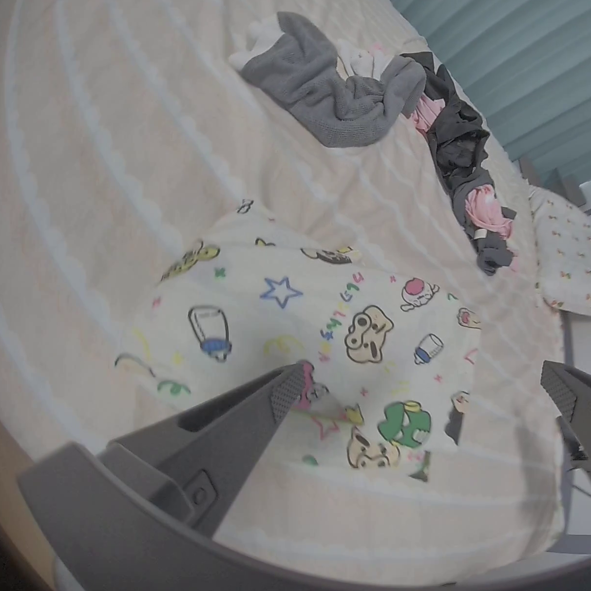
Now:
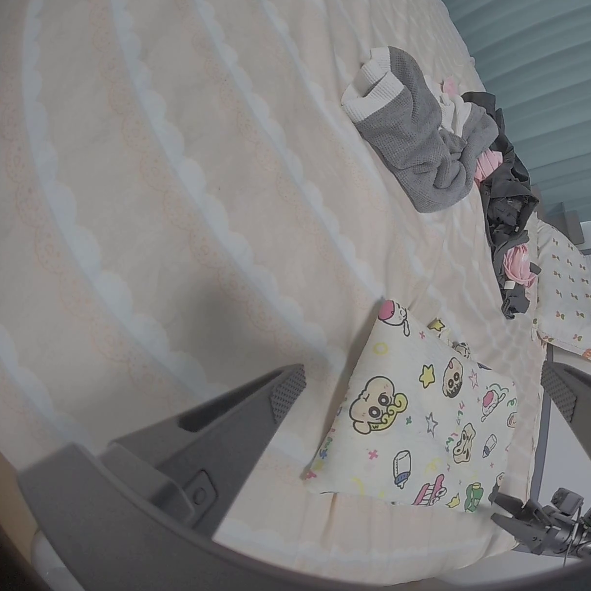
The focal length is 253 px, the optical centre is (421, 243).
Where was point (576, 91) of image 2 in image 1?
[539, 48]
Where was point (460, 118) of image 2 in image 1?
[378, 66]
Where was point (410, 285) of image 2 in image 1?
[310, 211]
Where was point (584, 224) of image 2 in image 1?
[583, 185]
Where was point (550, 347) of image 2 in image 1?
[563, 313]
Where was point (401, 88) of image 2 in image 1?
[282, 35]
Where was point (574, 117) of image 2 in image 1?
[544, 75]
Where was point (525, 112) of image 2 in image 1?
[494, 83]
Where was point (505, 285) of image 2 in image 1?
[475, 235]
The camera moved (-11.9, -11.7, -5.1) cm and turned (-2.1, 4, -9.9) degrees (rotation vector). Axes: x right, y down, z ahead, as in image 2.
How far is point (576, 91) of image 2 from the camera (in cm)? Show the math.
Same point in image 1: (539, 48)
Lens distortion: too large to triangulate
Depth ≈ 107.9 cm
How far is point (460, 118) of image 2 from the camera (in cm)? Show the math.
Same point in image 1: (378, 66)
Lens distortion: too large to triangulate
Depth ≈ 42.8 cm
